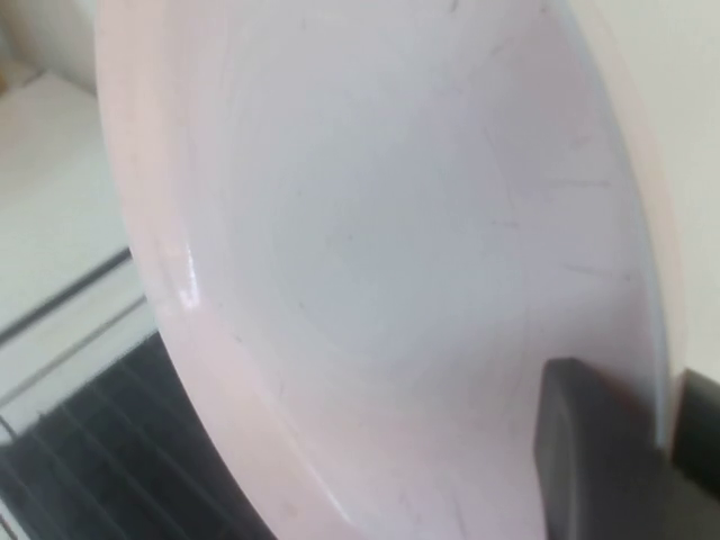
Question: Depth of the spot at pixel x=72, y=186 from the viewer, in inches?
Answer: about 33.7 in

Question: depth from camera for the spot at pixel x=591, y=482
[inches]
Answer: about 3.0 in

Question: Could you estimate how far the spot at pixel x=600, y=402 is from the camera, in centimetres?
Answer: about 9.5 cm

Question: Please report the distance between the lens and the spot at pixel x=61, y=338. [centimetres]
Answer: about 66.5 cm

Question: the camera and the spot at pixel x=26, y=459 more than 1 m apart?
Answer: no

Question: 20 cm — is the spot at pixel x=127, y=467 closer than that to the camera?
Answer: no

